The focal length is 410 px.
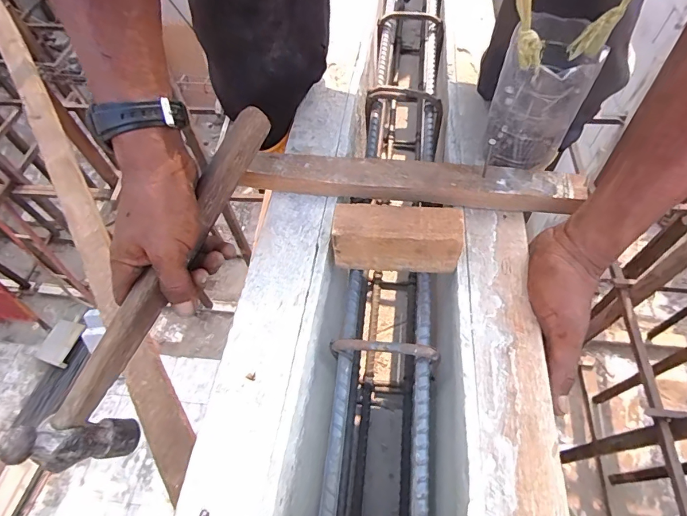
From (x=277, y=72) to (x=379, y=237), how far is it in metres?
0.204

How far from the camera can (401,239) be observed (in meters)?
0.311

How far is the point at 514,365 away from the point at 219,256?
0.247 meters

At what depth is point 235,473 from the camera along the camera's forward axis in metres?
0.263

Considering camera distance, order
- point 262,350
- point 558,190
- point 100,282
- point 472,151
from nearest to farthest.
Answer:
point 262,350
point 558,190
point 472,151
point 100,282

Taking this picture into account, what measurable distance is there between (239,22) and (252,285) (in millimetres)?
221

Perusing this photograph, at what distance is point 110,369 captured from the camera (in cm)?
31.8

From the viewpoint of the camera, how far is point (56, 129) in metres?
1.039

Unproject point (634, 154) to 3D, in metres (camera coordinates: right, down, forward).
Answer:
(0.196, -0.070, 0.276)

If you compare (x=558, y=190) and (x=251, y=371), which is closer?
(x=251, y=371)

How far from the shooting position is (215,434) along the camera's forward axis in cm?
27.6

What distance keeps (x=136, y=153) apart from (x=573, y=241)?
31.4 centimetres

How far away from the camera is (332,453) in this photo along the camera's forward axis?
0.282m

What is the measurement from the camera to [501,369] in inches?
11.41

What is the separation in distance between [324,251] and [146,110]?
0.168 m

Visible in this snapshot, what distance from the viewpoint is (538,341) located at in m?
0.296

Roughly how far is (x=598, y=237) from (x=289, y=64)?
0.310m

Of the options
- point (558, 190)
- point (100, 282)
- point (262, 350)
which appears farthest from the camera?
point (100, 282)

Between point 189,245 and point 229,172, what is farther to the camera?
point 229,172

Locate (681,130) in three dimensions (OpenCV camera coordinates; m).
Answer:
(0.206, -0.078, 0.249)

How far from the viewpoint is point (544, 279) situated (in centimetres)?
29.6

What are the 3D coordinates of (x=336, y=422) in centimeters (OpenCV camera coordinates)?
(-0.5, 11.8, 29.4)

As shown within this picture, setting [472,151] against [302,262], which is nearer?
[302,262]
